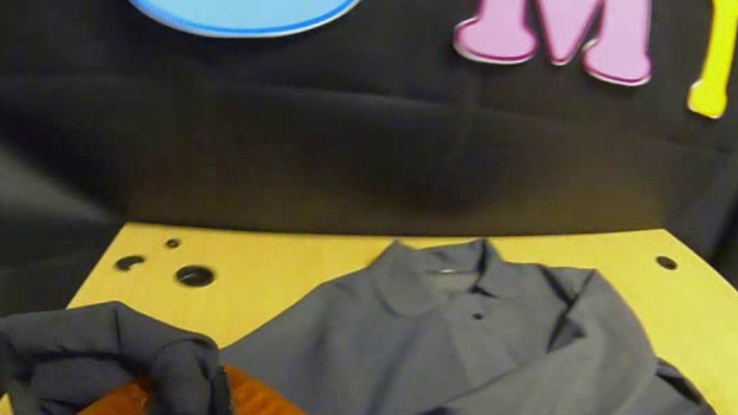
Find the distance between the spot at (488, 303) and the camera. Use cm. A rough figure will do.
Answer: 54 cm.
Compare the depth of the spot at (148, 13) and the spot at (330, 119); which is closer to the camera?
Answer: The spot at (148, 13).
Could you tell me how far apart the spot at (279, 212) and the spot at (308, 289) really are? Use cm. A rough figure will do.
Answer: 14 cm.
The spot at (279, 212) — depth? Use cm. A rough figure will do.
Answer: 62 cm.
Please tell me the depth of the spot at (171, 187) as seen from the camera. Use cm. A rough figure will do.
Answer: 56 cm.
Guess how far the spot at (380, 399) is from the lens. Use cm. A rough figure will do.
Answer: 39 cm.
